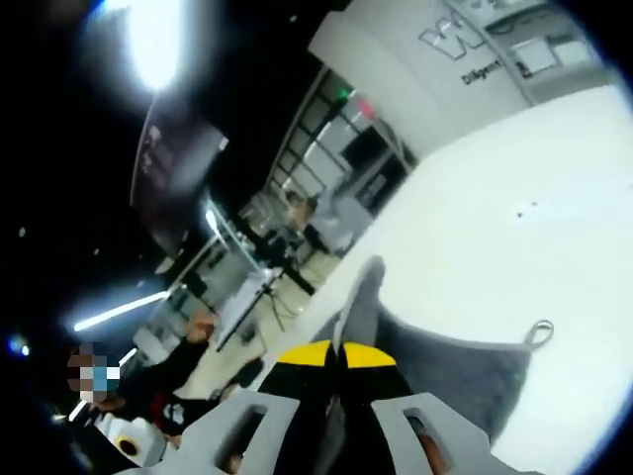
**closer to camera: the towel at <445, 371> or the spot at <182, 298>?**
the towel at <445, 371>

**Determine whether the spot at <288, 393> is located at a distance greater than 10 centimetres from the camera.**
no

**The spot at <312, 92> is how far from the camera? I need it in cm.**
287.0 centimetres

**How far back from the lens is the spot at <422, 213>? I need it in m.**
0.466 metres

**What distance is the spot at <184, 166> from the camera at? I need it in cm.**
43.0 centimetres

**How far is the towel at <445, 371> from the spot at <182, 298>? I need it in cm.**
518.1 centimetres

